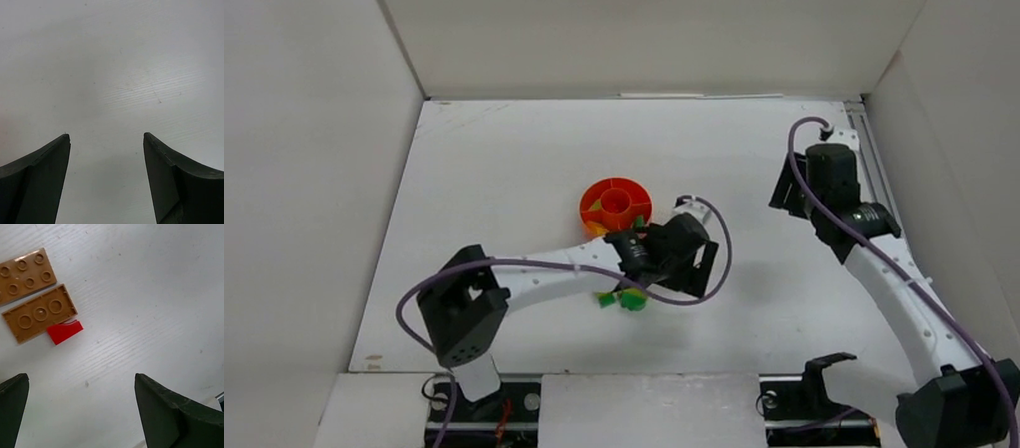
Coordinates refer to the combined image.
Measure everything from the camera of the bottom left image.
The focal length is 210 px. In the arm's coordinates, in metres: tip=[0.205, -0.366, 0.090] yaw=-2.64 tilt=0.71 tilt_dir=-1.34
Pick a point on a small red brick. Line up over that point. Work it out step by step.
Small red brick: at (65, 332)
Spot straight below the gripper: (66, 355)
Gap right in the image ~ -0.003 m
Gap up in the image ~ 0.027 m
Image right, in the arm's axes = (cos(yaw), sin(yaw)) = (cos(-2.64), sin(-2.64)) = (-0.877, -0.481)
Image up, in the arm's axes = (-sin(yaw), cos(yaw)) = (0.481, -0.877)
Move = gap right * image right + gap up * image up = -0.003 * (-0.877, -0.481) + 0.027 * (0.481, -0.877) = (0.016, -0.022) m
New position = tip + move = (0.205, -0.366) + (0.016, -0.022) = (0.221, -0.388) m
Length of the move = sqrt(0.016**2 + (-0.022)**2) = 0.027 m
Lined up before moving (within 0.02 m)? 0.027 >= 0.02, so no
